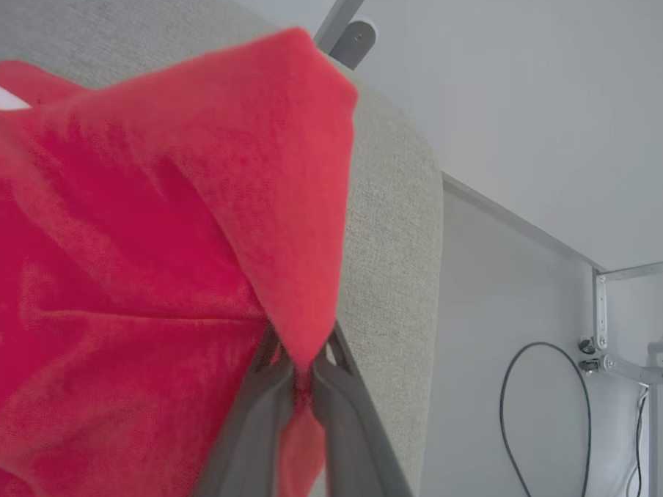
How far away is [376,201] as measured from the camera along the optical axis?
0.292 m

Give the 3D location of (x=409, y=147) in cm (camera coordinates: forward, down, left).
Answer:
(34.6, -9.4, -7.2)

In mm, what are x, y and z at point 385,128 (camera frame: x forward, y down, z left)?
(333, -108, -48)

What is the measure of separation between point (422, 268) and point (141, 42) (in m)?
0.255

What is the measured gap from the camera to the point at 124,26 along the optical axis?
210mm

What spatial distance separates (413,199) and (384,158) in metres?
0.043

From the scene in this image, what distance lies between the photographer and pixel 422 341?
0.277 m

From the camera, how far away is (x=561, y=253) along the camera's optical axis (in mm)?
960

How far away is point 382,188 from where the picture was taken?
0.301 m

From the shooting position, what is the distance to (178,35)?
0.231 meters

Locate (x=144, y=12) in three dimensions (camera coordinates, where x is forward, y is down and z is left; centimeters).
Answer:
(22.2, -15.4, 12.1)

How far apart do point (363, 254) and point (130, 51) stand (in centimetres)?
20.0

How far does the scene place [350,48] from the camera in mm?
535

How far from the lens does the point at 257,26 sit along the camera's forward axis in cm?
27.7

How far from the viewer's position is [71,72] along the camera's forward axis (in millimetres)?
183
